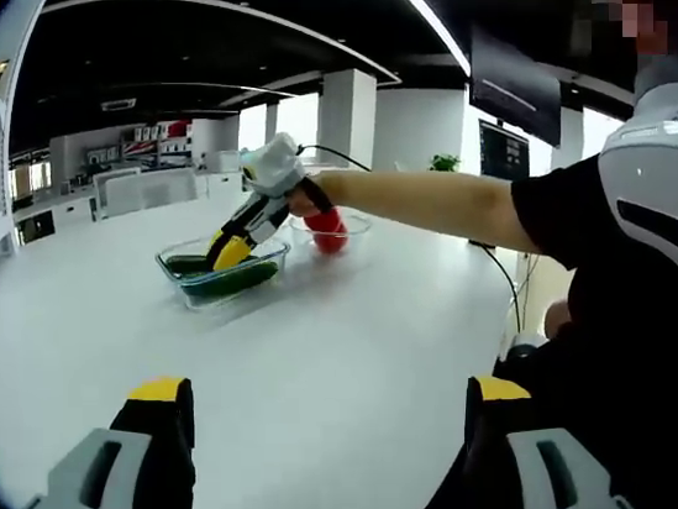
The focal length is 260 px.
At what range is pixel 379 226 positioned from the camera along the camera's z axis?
0.75 m

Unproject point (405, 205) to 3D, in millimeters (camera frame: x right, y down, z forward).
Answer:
(91, -66, 344)

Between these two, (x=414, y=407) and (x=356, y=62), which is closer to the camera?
(x=414, y=407)

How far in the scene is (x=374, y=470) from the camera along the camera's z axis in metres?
0.14

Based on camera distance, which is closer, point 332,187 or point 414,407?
point 414,407

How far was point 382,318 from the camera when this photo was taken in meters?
0.34

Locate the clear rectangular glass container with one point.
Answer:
(219, 278)

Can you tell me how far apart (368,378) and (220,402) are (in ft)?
0.47

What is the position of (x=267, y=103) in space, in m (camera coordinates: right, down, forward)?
(-1.708, -3.681, 5.419)

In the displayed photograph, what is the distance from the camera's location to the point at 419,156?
4472 millimetres

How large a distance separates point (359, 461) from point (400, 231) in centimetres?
63.2

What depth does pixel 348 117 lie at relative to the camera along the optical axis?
3.87m

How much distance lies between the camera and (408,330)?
31.1 centimetres

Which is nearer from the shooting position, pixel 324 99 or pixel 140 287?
pixel 140 287

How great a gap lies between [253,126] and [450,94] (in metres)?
4.50

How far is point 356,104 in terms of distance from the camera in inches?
148.40

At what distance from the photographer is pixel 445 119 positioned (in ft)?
12.98

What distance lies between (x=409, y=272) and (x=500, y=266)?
241 mm
